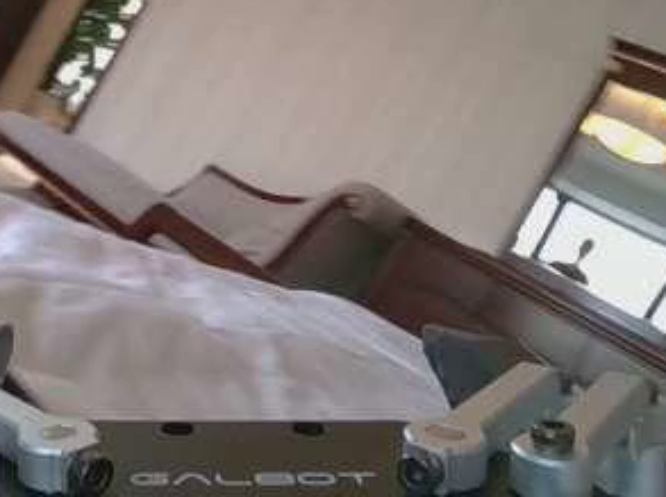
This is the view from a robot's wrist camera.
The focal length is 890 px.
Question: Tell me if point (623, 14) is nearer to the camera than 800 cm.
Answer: Yep

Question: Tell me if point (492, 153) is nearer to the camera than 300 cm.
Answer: Nope

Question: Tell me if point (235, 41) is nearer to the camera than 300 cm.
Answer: Nope

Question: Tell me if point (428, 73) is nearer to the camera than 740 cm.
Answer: Yep

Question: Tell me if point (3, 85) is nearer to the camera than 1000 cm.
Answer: Yep

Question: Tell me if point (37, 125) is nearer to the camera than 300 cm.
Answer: Nope

